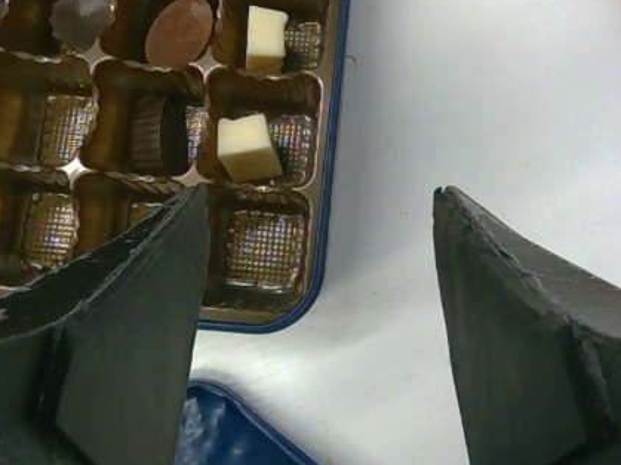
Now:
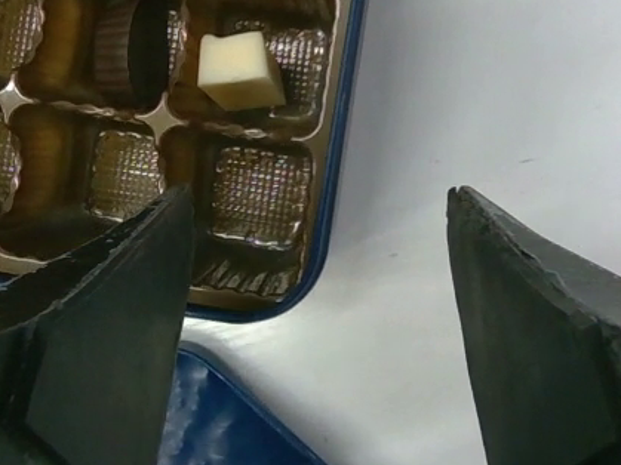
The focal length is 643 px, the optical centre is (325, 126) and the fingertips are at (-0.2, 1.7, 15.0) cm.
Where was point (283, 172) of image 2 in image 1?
[283, 229]
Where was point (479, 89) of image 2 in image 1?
[435, 156]
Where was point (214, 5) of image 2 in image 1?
[226, 97]
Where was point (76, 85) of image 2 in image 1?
[114, 166]
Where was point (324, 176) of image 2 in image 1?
[318, 217]
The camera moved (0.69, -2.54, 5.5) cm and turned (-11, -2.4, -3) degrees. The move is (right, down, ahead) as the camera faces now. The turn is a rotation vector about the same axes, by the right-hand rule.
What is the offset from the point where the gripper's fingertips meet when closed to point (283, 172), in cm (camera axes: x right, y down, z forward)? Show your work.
In image 1: (283, 229)
Lens distortion: small
Corrected for the turn = (283, 229) rotated by (11, 2.4, 3) degrees = (308, 103)
Disparity in y = 103 - 172 = -69 px
Pixels from centre = 103 - 126 = -23 px
Depth = (focal length * move down - pixels from centre * move ahead) / disparity = (643 * (-2.54) - (-23) * 5.5) / (-69) = (-1633.22 - (-126.5)) / (-69) = -1506.72 / (-69) = 21.8 cm
Right of the camera = (x - centre x) * depth / focal length = (283 - 325) * 21.8 / 643 = -1.4 cm
Down from the camera = (y - centre y) * depth / focal length = (172 - 126) * 21.8 / 643 = 1.6 cm
From the fingertips = (right, down, depth) - fingertips = (-1.4, 1.6, 21.8) - (-0.2, 1.7, 15.0) = (-1.2, -0.1, 6.8) cm
If I closed now, would that point be between the fingertips? no
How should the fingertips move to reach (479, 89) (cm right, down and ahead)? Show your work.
In image 1: (435, 156)
Lens distortion: small
Corrected for the turn = (435, 156) rotated by (11, 2.4, 3) degrees = (466, 38)
Disparity in y = 38 - 89 = -51 px
Pixels from centre = 38 - 126 = -88 px
Depth = (focal length * move down - pixels from centre * move ahead) / disparity = (643 * (-2.54) - (-88) * 5.5) / (-51) = (-1633.22 - (-484)) / (-51) = -1149.22 / (-51) = 22.5 cm
Right of the camera = (x - centre x) * depth / focal length = (479 - 325) * 22.5 / 643 = 5.4 cm
Down from the camera = (y - centre y) * depth / focal length = (89 - 126) * 22.5 / 643 = -1.3 cm
From the fingertips = (right, down, depth) - fingertips = (5.4, -1.3, 22.5) - (-0.2, 1.7, 15.0) = (5.6, -3.0, 7.5) cm
If I closed now, would that point be between the fingertips? no
